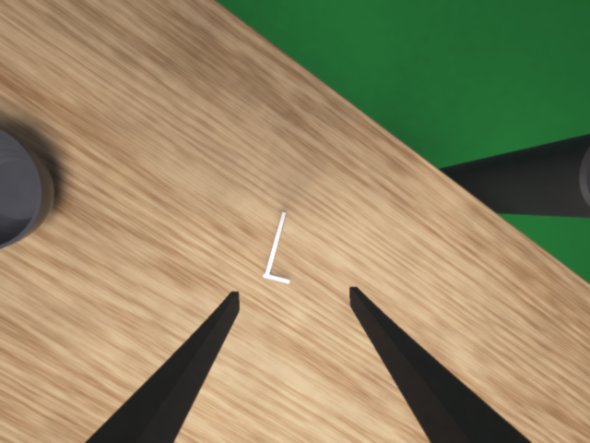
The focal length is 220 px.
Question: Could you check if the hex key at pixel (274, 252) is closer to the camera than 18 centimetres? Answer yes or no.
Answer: No.

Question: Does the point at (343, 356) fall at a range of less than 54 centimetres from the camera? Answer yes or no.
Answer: Yes.

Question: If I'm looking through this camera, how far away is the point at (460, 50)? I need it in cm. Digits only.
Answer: 94.1

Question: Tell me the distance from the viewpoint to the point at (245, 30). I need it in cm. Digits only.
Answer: 20.9

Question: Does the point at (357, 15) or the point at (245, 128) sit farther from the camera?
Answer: point at (357, 15)

